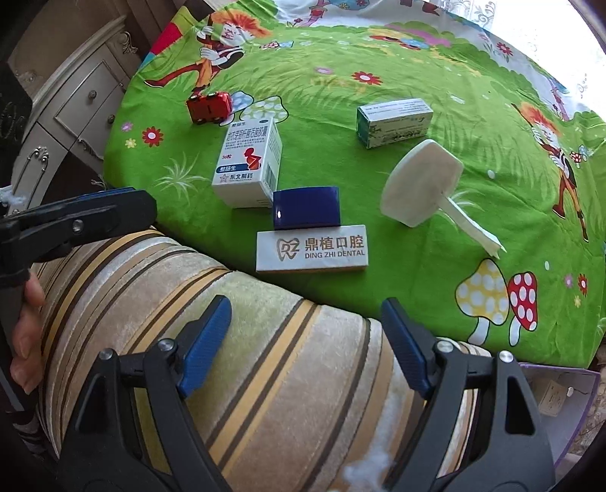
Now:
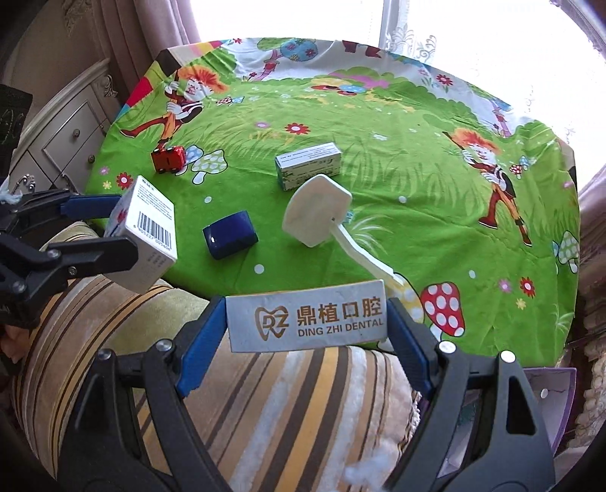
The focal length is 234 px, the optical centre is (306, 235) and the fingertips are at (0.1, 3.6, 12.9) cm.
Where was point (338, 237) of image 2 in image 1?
[448, 212]
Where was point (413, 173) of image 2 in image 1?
[495, 145]
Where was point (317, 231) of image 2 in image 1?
[420, 203]
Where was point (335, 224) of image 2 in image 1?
[445, 198]
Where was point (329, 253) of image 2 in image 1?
[426, 230]
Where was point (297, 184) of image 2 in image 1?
[383, 143]
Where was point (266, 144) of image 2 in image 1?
[334, 92]
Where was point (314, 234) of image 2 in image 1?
[415, 207]
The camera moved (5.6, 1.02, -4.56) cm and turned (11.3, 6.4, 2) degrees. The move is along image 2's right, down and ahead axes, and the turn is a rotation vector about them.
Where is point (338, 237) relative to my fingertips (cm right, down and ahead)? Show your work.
In image 1: (448, 212)
Lens distortion: too large to triangulate
Depth ≈ 20.6 cm
Right of the camera = (x − centre x) × depth ÷ focal length = (338 − 306) × 20.6 ÷ 234 = 2.8 cm
Down from the camera = (y − centre y) × depth ÷ focal length = (237 − 235) × 20.6 ÷ 234 = 0.2 cm
From the fingertips = (right, down, depth) − fingertips = (2.8, 0.2, 20.6) − (0.1, 3.6, 12.9) = (2.7, -3.4, 7.7) cm
Would the fingertips close on that exact spot? no
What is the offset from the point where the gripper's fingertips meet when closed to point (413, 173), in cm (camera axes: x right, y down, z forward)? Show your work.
In image 1: (495, 145)
Lens distortion: too large to triangulate
Depth ≈ 28.4 cm
Right of the camera ≈ 14.3 cm
Down from the camera ≈ -8.3 cm
From the fingertips = (right, down, depth) − fingertips = (14.3, -8.3, 28.4) − (0.1, 3.6, 12.9) = (14.2, -11.9, 15.5) cm
Would the fingertips close on that exact spot? no
